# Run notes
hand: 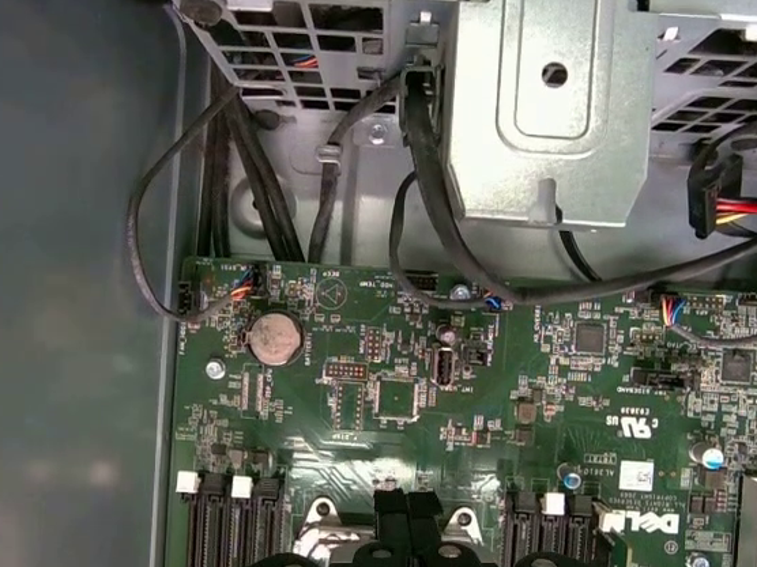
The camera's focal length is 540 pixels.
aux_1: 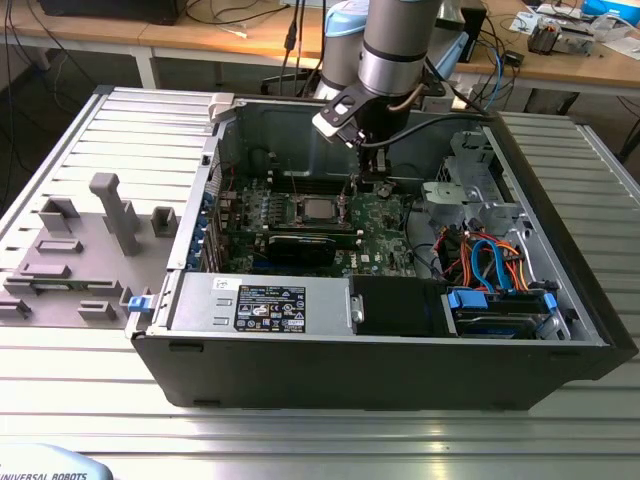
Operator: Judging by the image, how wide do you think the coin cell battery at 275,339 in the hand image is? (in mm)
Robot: approximately 22 millimeters
